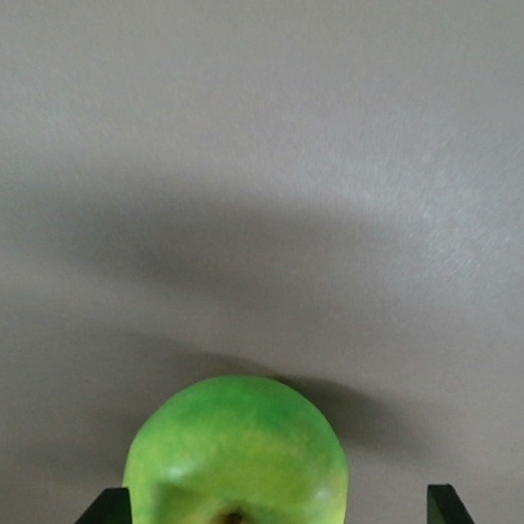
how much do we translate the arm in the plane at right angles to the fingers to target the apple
Left: 13 mm, then up: 11 mm

